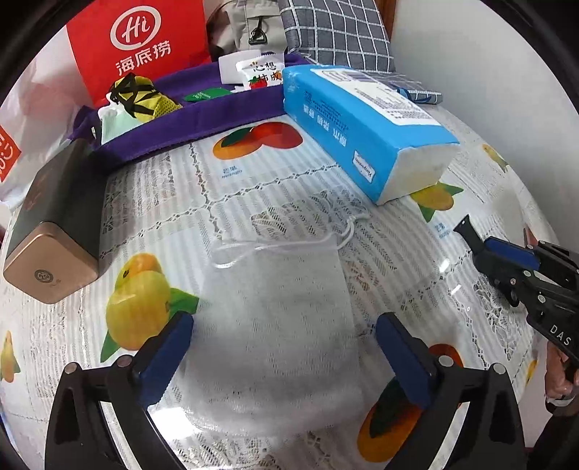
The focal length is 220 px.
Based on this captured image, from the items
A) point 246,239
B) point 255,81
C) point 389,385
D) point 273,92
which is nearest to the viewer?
point 389,385

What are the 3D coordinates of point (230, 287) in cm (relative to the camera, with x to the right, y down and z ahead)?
(-3.1, 2.0, 12.1)

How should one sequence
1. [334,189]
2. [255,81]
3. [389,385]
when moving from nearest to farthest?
[389,385] → [334,189] → [255,81]

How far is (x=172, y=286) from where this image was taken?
0.394 feet

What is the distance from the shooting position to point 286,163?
0.565ft

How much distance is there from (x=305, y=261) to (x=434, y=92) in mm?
435

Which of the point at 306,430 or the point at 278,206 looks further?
the point at 278,206

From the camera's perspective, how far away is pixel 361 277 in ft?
0.407

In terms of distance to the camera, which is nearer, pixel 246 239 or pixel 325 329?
pixel 325 329

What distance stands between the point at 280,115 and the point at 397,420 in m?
0.283

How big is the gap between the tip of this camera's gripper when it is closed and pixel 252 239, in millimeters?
47

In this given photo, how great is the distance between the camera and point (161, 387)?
6.4cm

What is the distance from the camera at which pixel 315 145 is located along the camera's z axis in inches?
7.30

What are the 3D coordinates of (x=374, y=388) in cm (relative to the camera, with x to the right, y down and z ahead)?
(4.6, 7.2, 9.4)

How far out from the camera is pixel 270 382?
3.77 inches

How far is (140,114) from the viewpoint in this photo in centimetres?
16.6

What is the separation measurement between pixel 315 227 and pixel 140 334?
128mm

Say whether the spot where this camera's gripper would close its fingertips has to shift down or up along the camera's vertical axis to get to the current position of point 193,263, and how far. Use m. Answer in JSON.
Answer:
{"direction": "up", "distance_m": 0.027}

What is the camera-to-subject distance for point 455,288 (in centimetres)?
12.0

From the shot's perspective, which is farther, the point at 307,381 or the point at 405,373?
the point at 307,381

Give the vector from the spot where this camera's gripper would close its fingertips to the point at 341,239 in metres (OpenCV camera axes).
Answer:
(0.035, -0.042, 0.006)

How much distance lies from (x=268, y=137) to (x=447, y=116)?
356 mm

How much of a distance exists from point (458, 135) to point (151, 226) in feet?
1.371

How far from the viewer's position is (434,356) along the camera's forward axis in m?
0.064

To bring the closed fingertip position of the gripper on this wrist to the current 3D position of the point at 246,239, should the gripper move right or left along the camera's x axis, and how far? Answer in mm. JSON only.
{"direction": "left", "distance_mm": 24}

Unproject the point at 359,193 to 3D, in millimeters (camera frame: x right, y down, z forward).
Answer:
(55, -44, 158)

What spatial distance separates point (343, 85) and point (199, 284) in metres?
0.181
